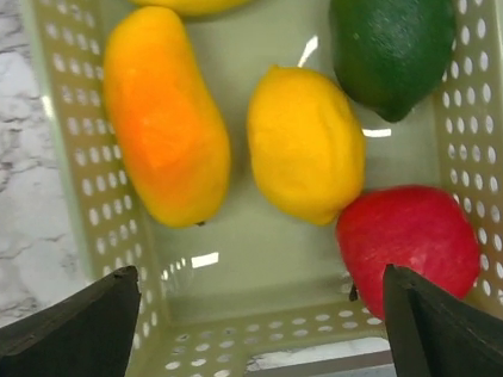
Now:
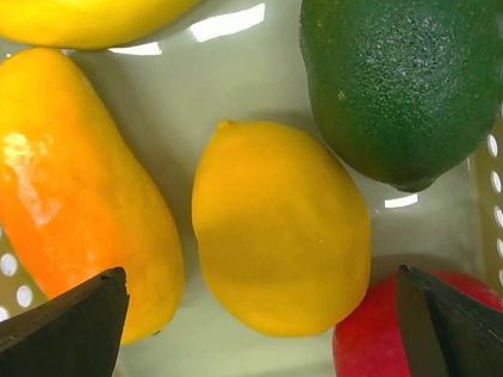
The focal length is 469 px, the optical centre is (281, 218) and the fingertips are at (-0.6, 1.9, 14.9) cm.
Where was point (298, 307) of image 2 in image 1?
[318, 182]
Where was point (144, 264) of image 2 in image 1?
[210, 153]
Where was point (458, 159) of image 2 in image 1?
[423, 93]
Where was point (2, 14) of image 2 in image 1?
out of view
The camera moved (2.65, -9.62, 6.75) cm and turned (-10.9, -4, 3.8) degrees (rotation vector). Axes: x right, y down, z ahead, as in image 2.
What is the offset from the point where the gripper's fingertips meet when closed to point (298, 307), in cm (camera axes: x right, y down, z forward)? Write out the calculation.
In image 1: (318, 182)
Lens distortion: small
Without the rotation = (318, 182) rotated by (10.9, 4, -3.8) degrees = (347, 86)
Shift in y = 86 − 307 = -221 px
Pixels from centre = 86 − 218 = -132 px
Depth = (focal length × move down − pixels from centre × move ahead) ÷ shift = (469 × (-9.62) − (-132) × 6.75) ÷ (-221) = (-4511.78 − (-891)) ÷ (-221) = -3620.78 ÷ (-221) = 16.4 cm
Right of the camera = (x − centre x) × depth ÷ focal length = (298 − 281) × 16.4 ÷ 469 = 0.6 cm
Down from the camera = (y − centre y) × depth ÷ focal length = (307 − 218) × 16.4 ÷ 469 = 3.1 cm
Offset = (right, down, depth) − fingertips = (0.6, 3.1, 16.4) − (-0.6, 1.9, 14.9) = (1.2, 1.2, 1.5) cm
Between the fingers? no
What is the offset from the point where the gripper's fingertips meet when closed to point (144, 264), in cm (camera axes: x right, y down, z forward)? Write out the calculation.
In image 1: (210, 153)
Lens distortion: small
Without the rotation = (210, 153) rotated by (10.9, 4, -3.8) degrees = (234, 64)
Shift in y = 64 − 264 = -200 px
Pixels from centre = 64 − 218 = -154 px
Depth = (focal length × move down − pixels from centre × move ahead) ÷ shift = (469 × (-9.62) − (-154) × 6.75) ÷ (-200) = (-4511.78 − (-1039.5)) ÷ (-200) = -3472.28 ÷ (-200) = 17.4 cm
Right of the camera = (x − centre x) × depth ÷ focal length = (144 − 281) × 17.4 ÷ 469 = -5.1 cm
Down from the camera = (y − centre y) × depth ÷ focal length = (264 − 218) × 17.4 ÷ 469 = 1.7 cm
Offset = (right, down, depth) − fingertips = (-5.1, 1.7, 17.4) − (-0.6, 1.9, 14.9) = (-4.5, -0.2, 2.5) cm
Between the fingers? no
